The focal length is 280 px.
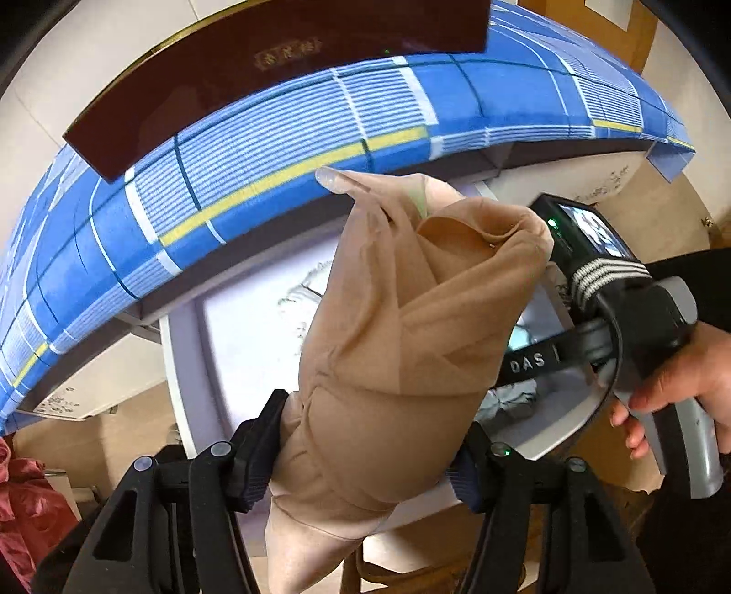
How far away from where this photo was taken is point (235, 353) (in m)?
0.398

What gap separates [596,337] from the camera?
112 millimetres

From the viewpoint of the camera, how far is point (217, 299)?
42.9cm
